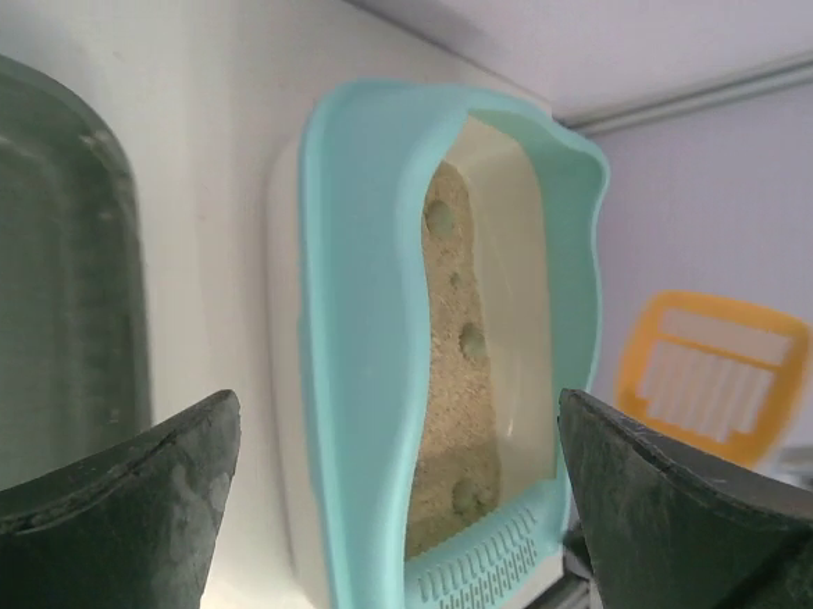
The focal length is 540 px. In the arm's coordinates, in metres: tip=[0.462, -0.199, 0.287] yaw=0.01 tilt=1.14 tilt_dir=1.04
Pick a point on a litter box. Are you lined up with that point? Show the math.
Litter box: at (348, 277)
Where the gripper would land if lowered vertically: (77, 372)
Gap right in the image ≈ 0.127 m
Gap up in the image ≈ 0.059 m
Image right, in the arm's axes = (cos(yaw), sin(yaw)) = (cos(0.01), sin(0.01)) = (1.000, 0.010)
Image up, in the arm's axes = (-sin(yaw), cos(yaw)) = (-0.010, 1.000)
Move = gap right × image right + gap up × image up = 0.127 × (1.000, 0.010) + 0.059 × (-0.010, 1.000) = (0.126, 0.060) m
Goal = tip + move = (0.462, -0.199) + (0.126, 0.060) = (0.588, -0.139) m
Distance to move = √(0.126² + 0.060²) = 0.140 m
Lined up (within 0.02 m)? 0.140 ≥ 0.02, so no
